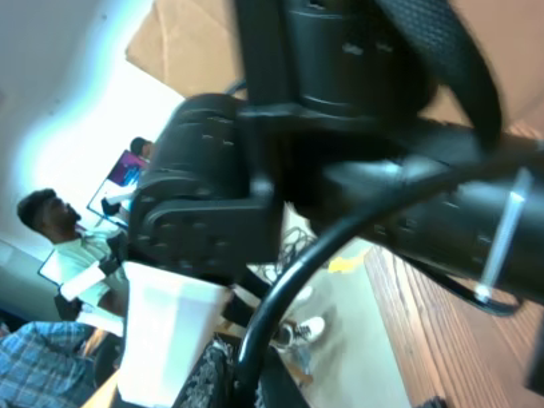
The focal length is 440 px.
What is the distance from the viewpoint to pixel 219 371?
7.7 cm

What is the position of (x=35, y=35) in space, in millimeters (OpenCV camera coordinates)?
(-1622, -1155, 2886)

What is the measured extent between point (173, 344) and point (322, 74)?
18.7 centimetres

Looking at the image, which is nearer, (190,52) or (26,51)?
(190,52)

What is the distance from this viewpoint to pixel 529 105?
2.774ft

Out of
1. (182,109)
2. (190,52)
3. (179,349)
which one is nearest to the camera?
(182,109)

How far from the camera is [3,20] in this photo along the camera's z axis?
2819 millimetres

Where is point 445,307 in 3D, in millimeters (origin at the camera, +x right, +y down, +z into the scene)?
(290, 172, 736)

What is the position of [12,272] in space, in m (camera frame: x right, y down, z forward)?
(-1.985, 0.521, 3.211)

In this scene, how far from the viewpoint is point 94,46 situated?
2966 mm

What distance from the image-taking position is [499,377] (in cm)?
59.8

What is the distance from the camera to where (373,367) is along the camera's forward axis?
66.02 inches

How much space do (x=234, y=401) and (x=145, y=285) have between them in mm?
153

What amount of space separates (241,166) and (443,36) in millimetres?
90

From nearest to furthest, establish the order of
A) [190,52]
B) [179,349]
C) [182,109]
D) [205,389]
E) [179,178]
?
[205,389] → [179,178] → [182,109] → [179,349] → [190,52]

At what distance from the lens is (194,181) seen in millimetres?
166

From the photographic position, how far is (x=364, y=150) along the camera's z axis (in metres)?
0.160

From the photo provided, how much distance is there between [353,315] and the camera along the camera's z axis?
197.6 cm

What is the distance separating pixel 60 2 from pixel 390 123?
10.943 feet

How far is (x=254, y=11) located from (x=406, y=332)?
742 mm

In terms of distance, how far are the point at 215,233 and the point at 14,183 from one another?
356.9 centimetres

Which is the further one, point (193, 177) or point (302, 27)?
point (193, 177)
